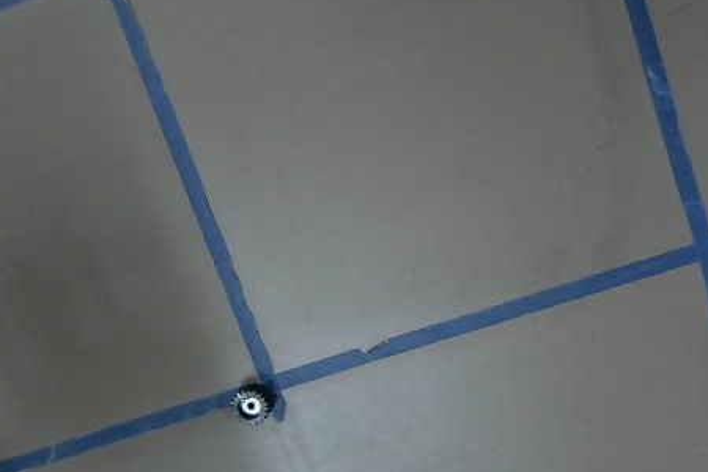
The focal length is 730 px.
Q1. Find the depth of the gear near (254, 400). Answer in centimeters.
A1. 40.5cm.

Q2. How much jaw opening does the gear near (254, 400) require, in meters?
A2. 0.022m.

